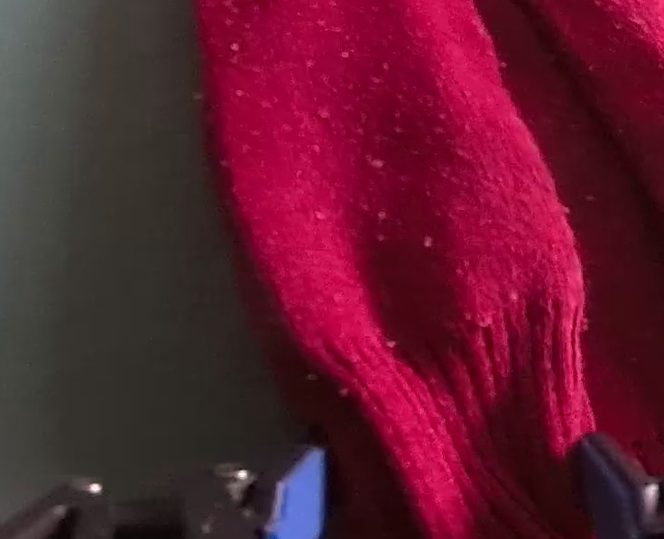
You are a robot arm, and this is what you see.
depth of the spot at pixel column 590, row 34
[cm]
roughly 22.3cm

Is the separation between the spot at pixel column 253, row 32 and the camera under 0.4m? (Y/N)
Y

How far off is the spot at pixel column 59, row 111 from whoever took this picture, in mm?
roughly 231mm

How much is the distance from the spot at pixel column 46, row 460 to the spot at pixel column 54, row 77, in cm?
roughly 14.7cm

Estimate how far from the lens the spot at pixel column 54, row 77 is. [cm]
roughly 24.1cm

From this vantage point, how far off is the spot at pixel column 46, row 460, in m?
roughly 0.165m

